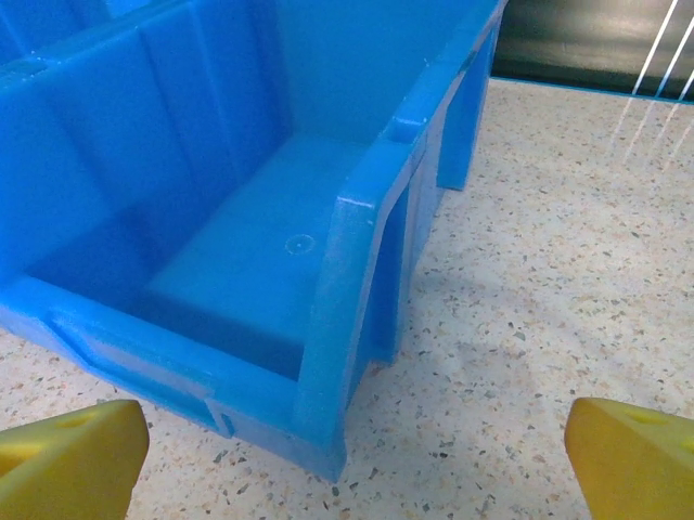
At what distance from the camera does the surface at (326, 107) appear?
It's roughly 11.8 in from the lens.

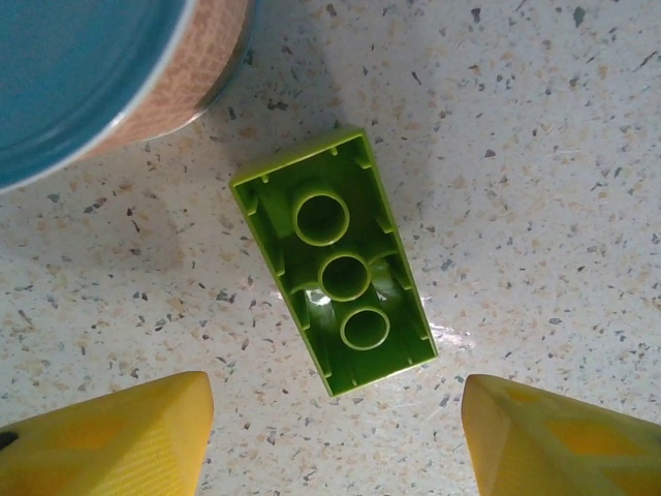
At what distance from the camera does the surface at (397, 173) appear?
It's roughly 4.4 in from the lens.

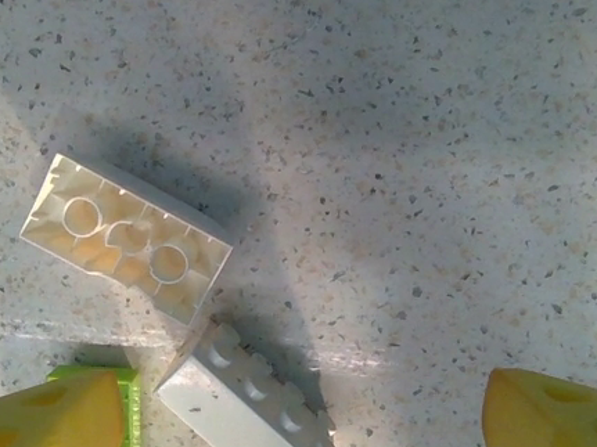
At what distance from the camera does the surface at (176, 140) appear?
It's roughly 7.5 in from the lens.

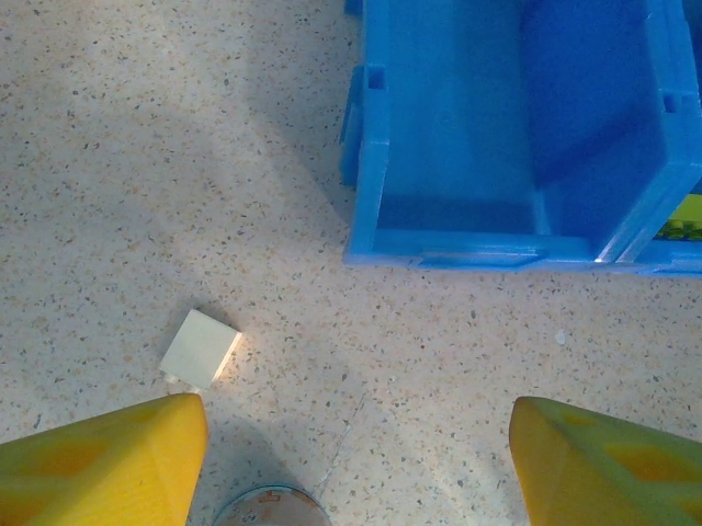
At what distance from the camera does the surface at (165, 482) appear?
It's roughly 3.0 in from the lens.

